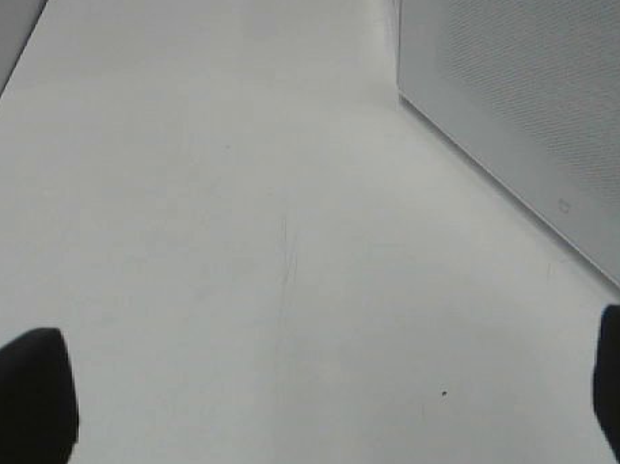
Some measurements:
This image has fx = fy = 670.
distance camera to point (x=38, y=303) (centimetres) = 44.8
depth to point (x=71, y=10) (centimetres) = 67.4
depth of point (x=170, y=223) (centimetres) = 48.2
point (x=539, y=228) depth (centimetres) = 45.1
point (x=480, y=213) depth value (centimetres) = 46.3
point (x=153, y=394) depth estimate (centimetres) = 39.8
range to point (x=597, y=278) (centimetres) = 42.1
